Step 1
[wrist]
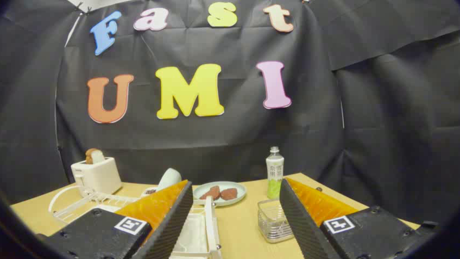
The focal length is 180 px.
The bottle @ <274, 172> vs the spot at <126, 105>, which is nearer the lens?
Of the spot at <126, 105> and the bottle @ <274, 172>, the one nearer the lens is the bottle @ <274, 172>.

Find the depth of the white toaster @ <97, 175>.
From the viewpoint of this photo, the white toaster @ <97, 175> is 48.9 cm away.

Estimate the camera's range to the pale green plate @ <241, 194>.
Looking through the camera, the pale green plate @ <241, 194> is about 59.7 cm away.

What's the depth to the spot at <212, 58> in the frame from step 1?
The z-distance from the camera to the spot at <212, 58> in the frame from step 1 is 85.3 cm.

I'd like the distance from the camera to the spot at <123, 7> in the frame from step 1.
The picture puts the spot at <123, 7> in the frame from step 1 at a depth of 73.6 cm.

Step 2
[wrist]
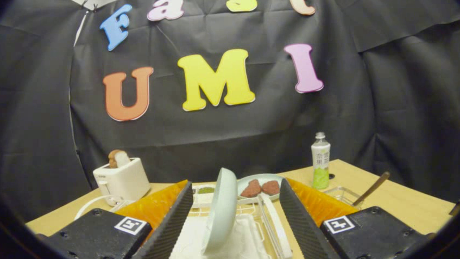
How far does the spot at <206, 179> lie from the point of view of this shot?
The estimated depth of the spot at <206, 179> from the camera is 80.4 cm.

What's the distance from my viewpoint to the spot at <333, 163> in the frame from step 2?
As far as I can tell, the spot at <333, 163> in the frame from step 2 is 69.4 cm from the camera.

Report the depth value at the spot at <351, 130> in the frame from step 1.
The spot at <351, 130> in the frame from step 1 lies at roughly 86.8 cm from the camera.

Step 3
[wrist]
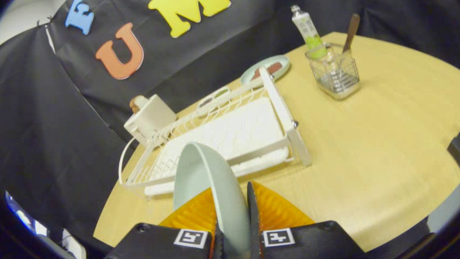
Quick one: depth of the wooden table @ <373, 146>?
The wooden table @ <373, 146> is at a depth of 19.1 cm.

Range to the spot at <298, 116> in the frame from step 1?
The spot at <298, 116> in the frame from step 1 appears at a camera distance of 92.1 cm.

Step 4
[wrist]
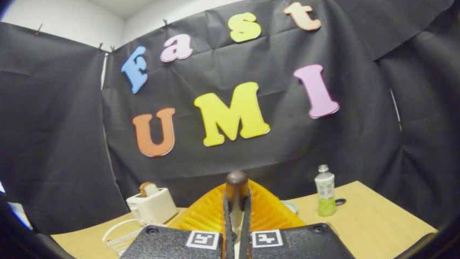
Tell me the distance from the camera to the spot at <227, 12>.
The camera is separated from the spot at <227, 12> by 87.7 cm.

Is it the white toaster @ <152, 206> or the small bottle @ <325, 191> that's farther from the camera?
Between the small bottle @ <325, 191> and the white toaster @ <152, 206>, the one that lies farther from the camera is the white toaster.

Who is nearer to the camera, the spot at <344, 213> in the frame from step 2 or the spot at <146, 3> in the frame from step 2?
In the depth comparison of the spot at <344, 213> in the frame from step 2 and the spot at <146, 3> in the frame from step 2, the closer one is the spot at <344, 213> in the frame from step 2.

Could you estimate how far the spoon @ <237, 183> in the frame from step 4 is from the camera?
Measured from the camera, the spoon @ <237, 183> in the frame from step 4 is 10.4 cm away.

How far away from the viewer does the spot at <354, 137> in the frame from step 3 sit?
The spot at <354, 137> in the frame from step 3 is at a depth of 22.7 cm.

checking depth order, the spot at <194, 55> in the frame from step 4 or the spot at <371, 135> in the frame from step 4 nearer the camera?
When the spot at <194, 55> in the frame from step 4 and the spot at <371, 135> in the frame from step 4 are compared by distance to the camera, the closer is the spot at <371, 135> in the frame from step 4.

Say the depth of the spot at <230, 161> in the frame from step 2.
The camera sees the spot at <230, 161> in the frame from step 2 at a depth of 80.1 cm.

